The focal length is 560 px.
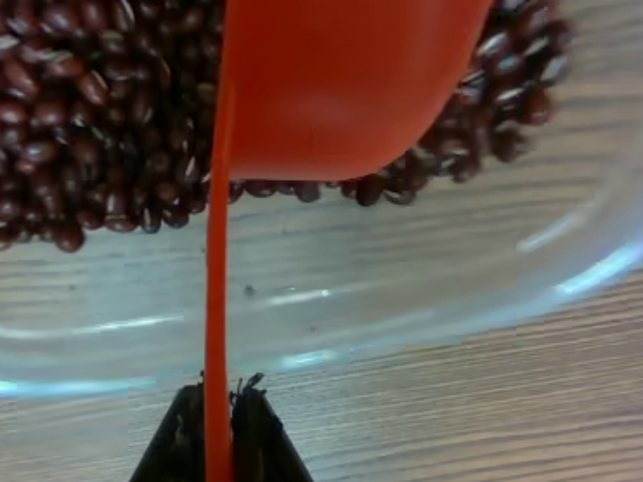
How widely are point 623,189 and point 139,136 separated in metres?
0.157

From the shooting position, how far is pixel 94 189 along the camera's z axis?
0.121 metres

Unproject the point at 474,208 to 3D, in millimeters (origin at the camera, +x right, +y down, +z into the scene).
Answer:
(48, -11, 191)

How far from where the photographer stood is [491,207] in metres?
0.192

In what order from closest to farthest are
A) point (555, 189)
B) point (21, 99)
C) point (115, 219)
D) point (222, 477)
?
point (222, 477) → point (21, 99) → point (115, 219) → point (555, 189)

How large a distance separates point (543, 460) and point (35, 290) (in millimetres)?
241

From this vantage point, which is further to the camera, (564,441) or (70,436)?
(564,441)

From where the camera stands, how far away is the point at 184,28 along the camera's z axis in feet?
0.374

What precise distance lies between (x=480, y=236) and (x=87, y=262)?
0.132 m

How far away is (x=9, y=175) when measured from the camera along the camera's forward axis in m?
0.112

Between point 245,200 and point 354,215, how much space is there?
36 mm

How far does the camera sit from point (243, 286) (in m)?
0.194

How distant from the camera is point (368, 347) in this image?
8.76 inches

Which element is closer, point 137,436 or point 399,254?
point 399,254

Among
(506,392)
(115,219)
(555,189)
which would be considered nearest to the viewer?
(115,219)

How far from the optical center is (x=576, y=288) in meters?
0.221

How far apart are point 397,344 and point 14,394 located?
150 millimetres

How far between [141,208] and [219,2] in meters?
0.049

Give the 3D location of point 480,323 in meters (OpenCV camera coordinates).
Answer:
(0.058, 0.030, 0.224)

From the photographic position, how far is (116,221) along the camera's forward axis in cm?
12.5

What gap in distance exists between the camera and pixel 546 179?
0.622 ft

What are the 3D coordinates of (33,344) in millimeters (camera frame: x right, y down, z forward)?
(-105, 38, 194)

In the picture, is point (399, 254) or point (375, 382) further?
point (375, 382)
